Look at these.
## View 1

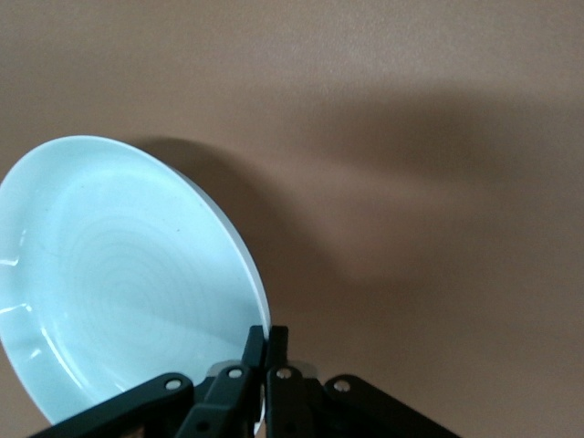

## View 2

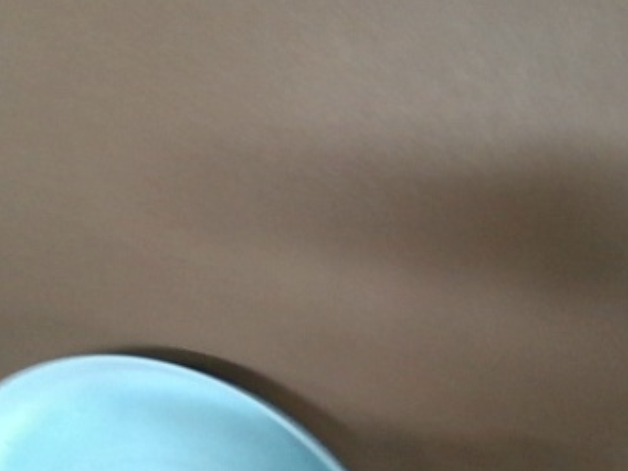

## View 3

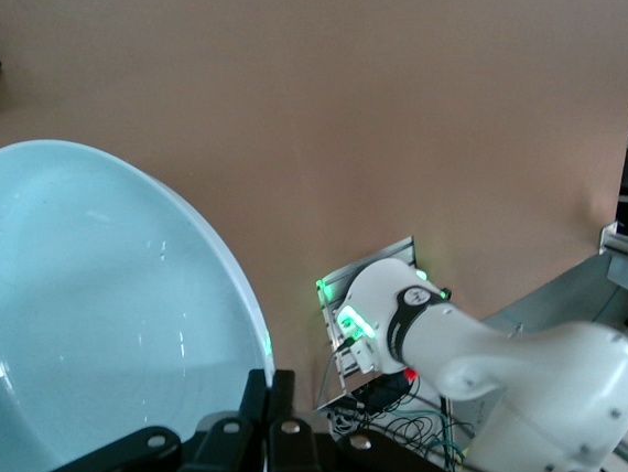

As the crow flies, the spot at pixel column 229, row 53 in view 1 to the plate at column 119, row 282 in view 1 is 139 millimetres.
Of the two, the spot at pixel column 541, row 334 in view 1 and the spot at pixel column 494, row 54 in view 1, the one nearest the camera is the spot at pixel column 494, row 54 in view 1.
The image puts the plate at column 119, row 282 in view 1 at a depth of 201 millimetres.
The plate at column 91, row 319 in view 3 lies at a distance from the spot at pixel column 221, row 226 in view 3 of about 394 millimetres.
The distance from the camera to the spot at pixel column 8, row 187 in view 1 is 183 millimetres.
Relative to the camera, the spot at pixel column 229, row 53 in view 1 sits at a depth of 175 millimetres.
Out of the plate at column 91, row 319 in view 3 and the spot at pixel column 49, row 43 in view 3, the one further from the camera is the spot at pixel column 49, row 43 in view 3.
